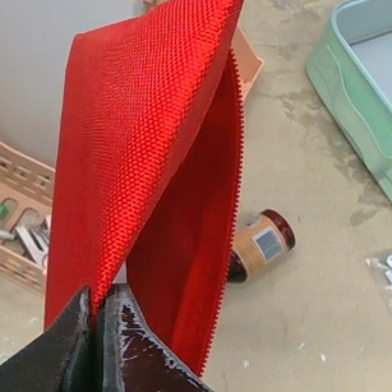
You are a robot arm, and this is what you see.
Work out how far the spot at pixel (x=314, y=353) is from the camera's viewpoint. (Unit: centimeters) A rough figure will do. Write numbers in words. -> Fifty-one centimetres
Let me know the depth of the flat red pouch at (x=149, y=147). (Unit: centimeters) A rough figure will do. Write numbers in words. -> Thirteen centimetres
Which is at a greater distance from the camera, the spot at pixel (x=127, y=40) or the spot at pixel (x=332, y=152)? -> The spot at pixel (x=332, y=152)
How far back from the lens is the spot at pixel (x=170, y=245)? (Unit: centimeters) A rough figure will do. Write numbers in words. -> Eighteen centimetres
